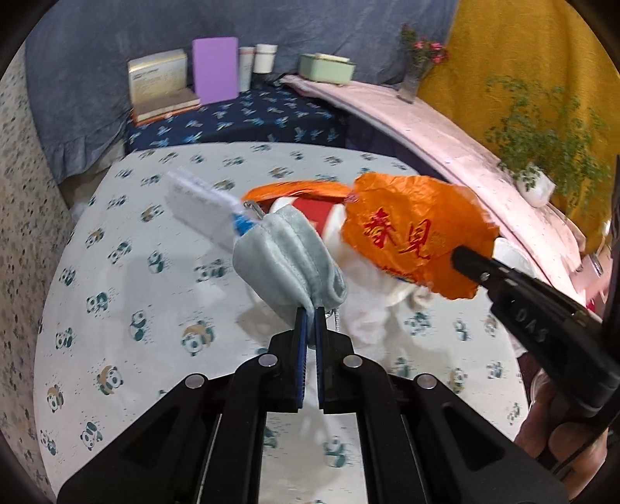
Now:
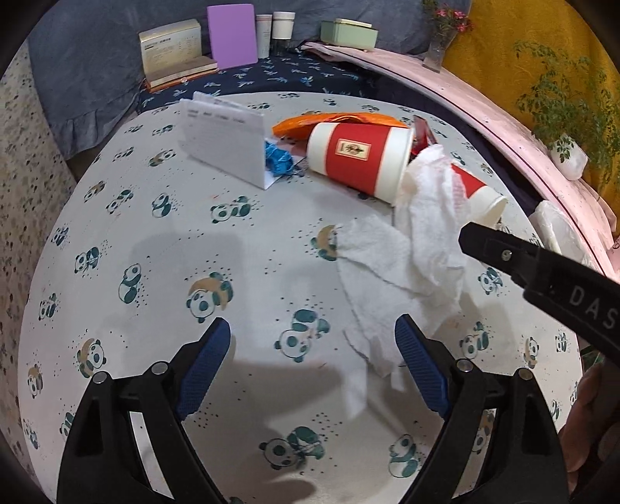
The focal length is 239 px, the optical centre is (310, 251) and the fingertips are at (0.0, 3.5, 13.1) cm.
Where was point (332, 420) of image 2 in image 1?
[282, 422]
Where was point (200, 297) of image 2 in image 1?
[192, 338]
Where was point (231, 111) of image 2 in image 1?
[207, 196]
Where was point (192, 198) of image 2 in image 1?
[180, 258]
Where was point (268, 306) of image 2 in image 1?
[238, 345]
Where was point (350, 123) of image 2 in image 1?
[304, 198]
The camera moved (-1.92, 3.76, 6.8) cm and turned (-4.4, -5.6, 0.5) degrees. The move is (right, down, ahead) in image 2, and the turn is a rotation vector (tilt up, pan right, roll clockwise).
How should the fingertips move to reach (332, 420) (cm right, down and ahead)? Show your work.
Same point in image 1: (282, 422)
Lens distortion: too large to triangulate
Depth by eye ≈ 11.4 cm
Right of the camera ≈ 1.3 cm
Down from the camera ≈ 9.9 cm
From the fingertips = (right, down, depth) - fingertips = (1.3, 9.9, 11.4) - (0.0, 3.5, 13.1) = (1.3, 6.4, -1.7) cm
Is that point where the fingertips would close? no
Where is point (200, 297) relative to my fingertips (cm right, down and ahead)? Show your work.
Same point in image 1: (192, 338)
Lens distortion: too large to triangulate
Depth by eye ≈ 14.7 cm
Right of the camera ≈ -7.4 cm
Down from the camera ≈ 3.1 cm
From the fingertips = (right, down, depth) - fingertips = (-7.4, 3.1, 14.7) - (0.0, 3.5, 13.1) = (-7.4, -0.4, 1.6) cm
Is that point where the fingertips would close? no
